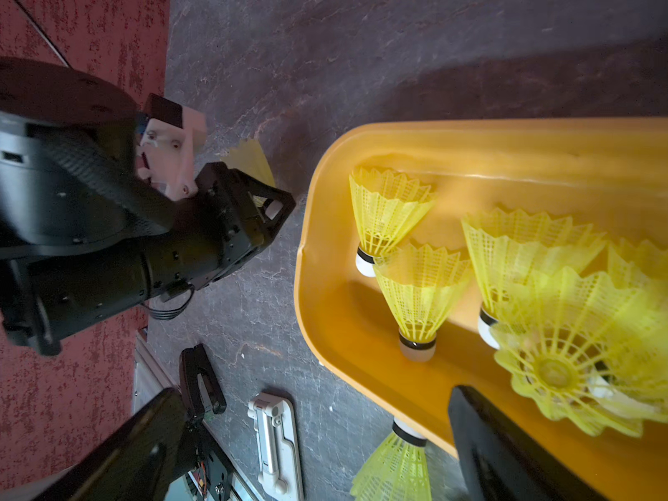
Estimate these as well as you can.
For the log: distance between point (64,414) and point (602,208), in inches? 35.5 inches
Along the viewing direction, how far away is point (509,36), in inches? 7.6 inches
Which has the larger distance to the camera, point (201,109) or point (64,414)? point (64,414)
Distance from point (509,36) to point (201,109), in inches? 16.4 inches
